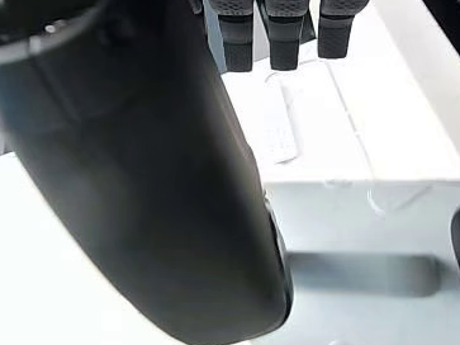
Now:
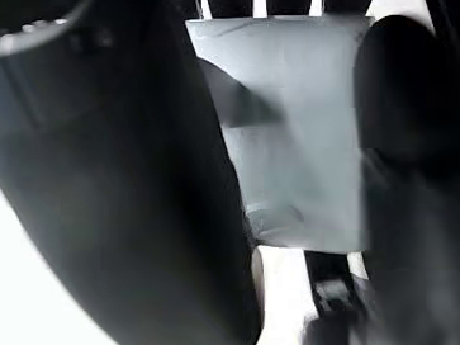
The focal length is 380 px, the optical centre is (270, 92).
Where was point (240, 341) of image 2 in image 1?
on the gripper
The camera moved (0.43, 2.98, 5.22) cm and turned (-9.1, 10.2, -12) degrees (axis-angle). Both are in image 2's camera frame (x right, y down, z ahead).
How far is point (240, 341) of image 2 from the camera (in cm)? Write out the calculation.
Match in image 1: it moves with the camera, so can't triangulate
Depth by eye ~ 8.4 cm
